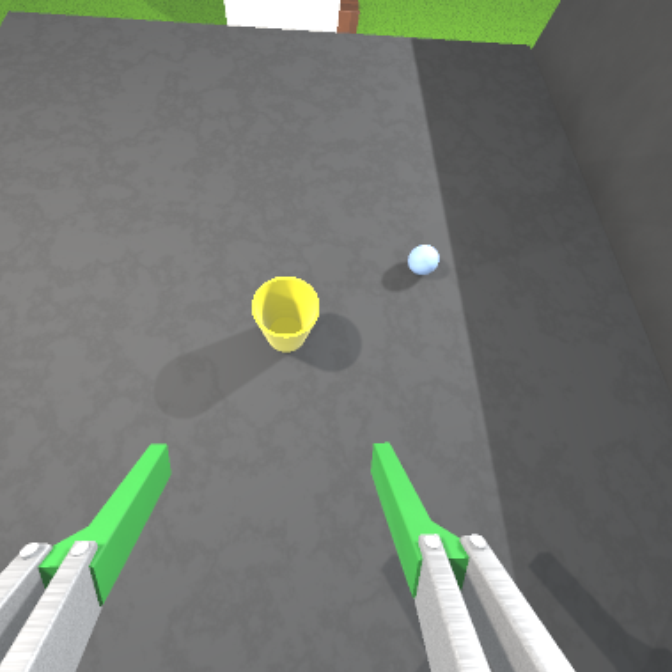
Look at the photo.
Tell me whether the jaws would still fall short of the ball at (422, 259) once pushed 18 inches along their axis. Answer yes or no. no
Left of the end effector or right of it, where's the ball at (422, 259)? right
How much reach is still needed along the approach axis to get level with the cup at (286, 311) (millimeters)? 261
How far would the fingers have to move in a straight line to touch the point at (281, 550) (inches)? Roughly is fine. 9
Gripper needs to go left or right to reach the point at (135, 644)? left
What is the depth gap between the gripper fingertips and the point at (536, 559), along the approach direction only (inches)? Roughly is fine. 4
